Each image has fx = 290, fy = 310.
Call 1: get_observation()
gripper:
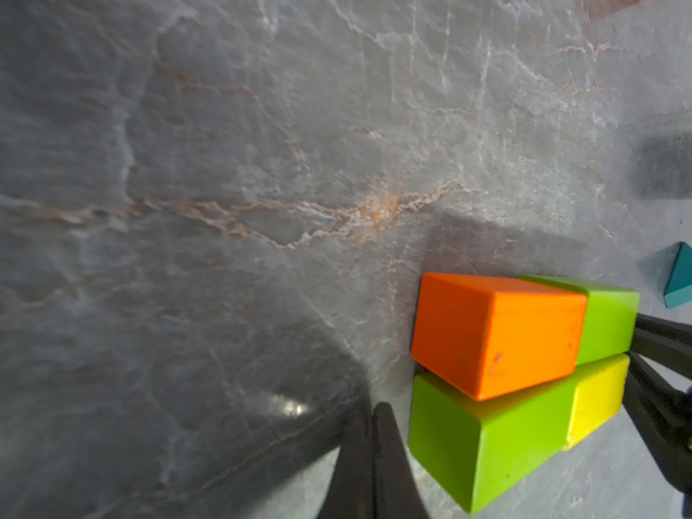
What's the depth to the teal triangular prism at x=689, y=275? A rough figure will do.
10 inches
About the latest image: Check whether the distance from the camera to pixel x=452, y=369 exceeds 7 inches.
No
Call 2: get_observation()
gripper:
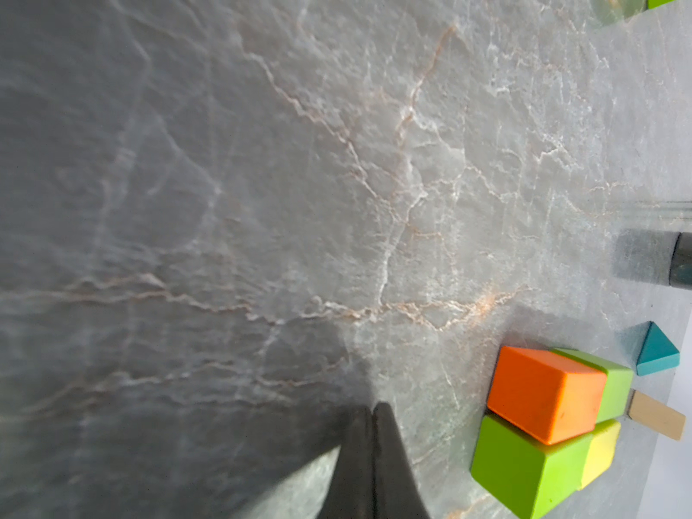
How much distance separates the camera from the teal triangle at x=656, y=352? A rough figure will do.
12 inches
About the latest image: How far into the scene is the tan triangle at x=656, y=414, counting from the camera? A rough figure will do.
12 inches
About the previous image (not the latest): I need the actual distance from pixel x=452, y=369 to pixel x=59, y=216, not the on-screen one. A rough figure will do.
4 inches
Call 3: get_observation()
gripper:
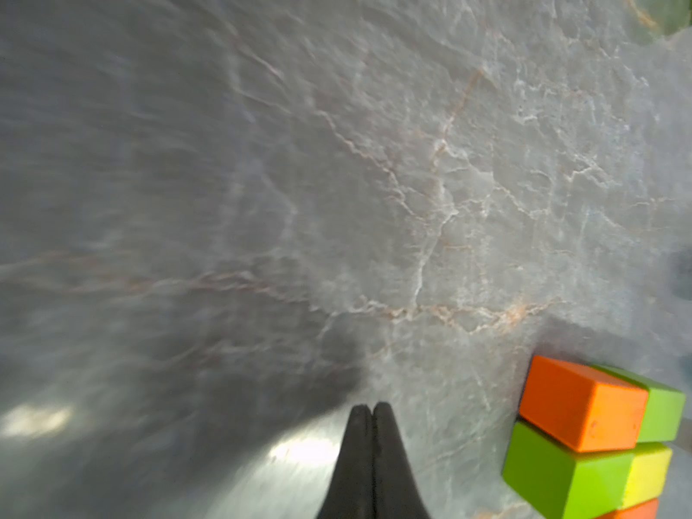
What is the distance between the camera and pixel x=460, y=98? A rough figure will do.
4 inches
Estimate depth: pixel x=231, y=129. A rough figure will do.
3 inches
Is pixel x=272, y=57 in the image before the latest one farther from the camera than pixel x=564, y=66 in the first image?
No
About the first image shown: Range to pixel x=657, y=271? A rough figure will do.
9 inches
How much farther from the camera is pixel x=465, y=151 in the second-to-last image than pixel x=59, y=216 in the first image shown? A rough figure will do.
2 inches
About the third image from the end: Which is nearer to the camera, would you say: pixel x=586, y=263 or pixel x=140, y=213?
Pixel x=140, y=213
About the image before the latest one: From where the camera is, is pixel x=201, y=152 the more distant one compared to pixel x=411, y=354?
No
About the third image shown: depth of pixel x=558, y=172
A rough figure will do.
5 inches
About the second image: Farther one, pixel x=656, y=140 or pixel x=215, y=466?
Pixel x=656, y=140
